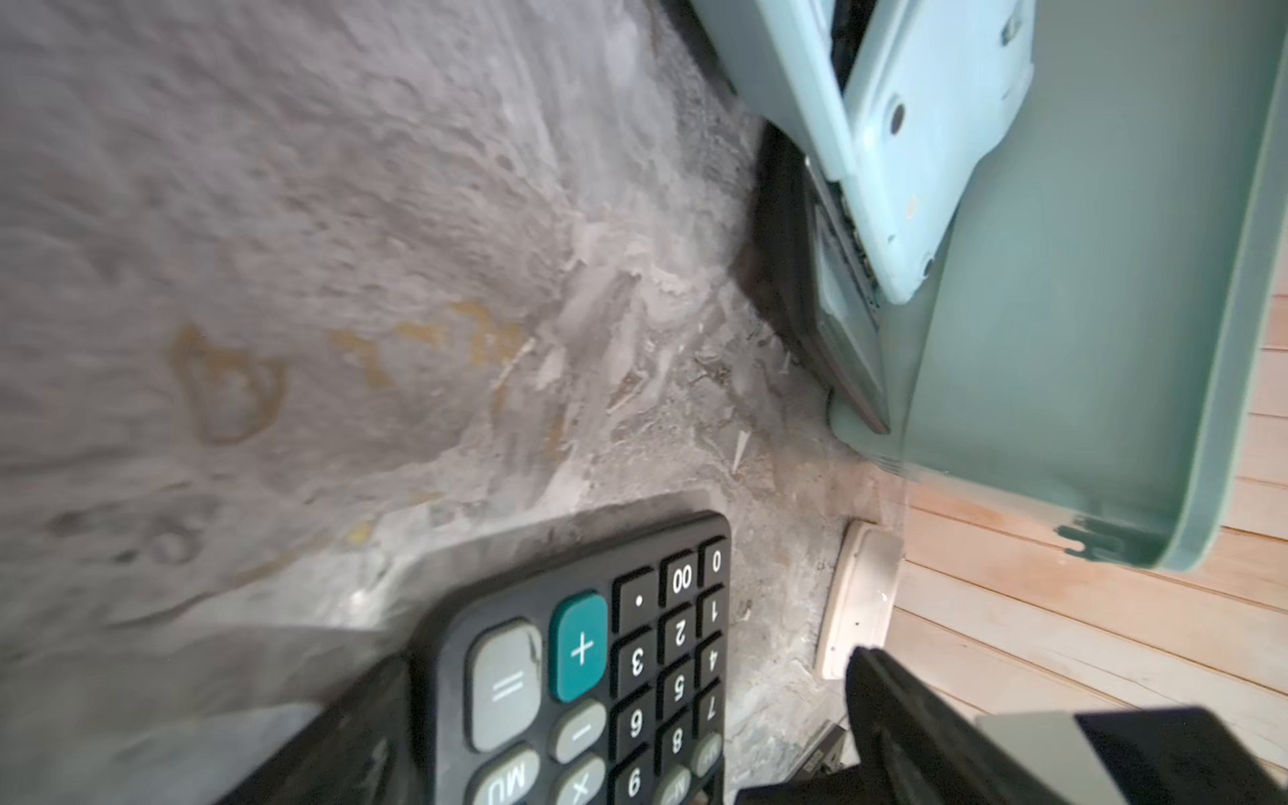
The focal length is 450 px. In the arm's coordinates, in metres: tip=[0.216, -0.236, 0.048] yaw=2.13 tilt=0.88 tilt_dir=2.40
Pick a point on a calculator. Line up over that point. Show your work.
Calculator: at (570, 661)
Spot straight below the gripper: (559, 615)
Gap right in the image: about 0.001 m
Gap up in the image: about -0.013 m
Image right, in the arm's axes = (cos(yaw), sin(yaw)) = (cos(2.13), sin(2.13)) = (-0.531, 0.848)
Image up, in the arm's axes = (-sin(yaw), cos(yaw)) = (-0.848, -0.531)
Move = gap right * image right + gap up * image up = 0.001 * (-0.531, 0.848) + (-0.013) * (-0.848, -0.531) = (0.010, 0.008) m
New position = tip + move = (0.216, -0.236) + (0.010, 0.008) = (0.226, -0.228) m
Length of the move = sqrt(0.010^2 + 0.008^2) = 0.013 m
Lined up before moving (within 0.02 m)? 0.013 < 0.02, so yes
